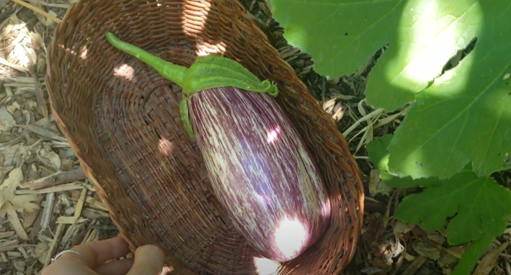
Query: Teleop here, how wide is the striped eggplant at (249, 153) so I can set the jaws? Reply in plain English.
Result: To fit around the striped eggplant at (249, 153), the fingers should spread 7.2 centimetres.
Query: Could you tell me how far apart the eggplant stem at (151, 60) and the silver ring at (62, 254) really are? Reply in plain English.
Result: Taking depth into account, the eggplant stem at (151, 60) and the silver ring at (62, 254) are 16.6 centimetres apart.
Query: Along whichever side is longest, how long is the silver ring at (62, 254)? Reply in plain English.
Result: Along its longest axis, the silver ring at (62, 254) measures 1.9 centimetres.
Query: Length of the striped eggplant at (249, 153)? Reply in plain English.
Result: The longest visible dimension of the striped eggplant at (249, 153) is 21.3 centimetres.
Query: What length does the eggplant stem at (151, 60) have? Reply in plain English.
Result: Judging from the image, the eggplant stem at (151, 60) is about 7.1 centimetres long.
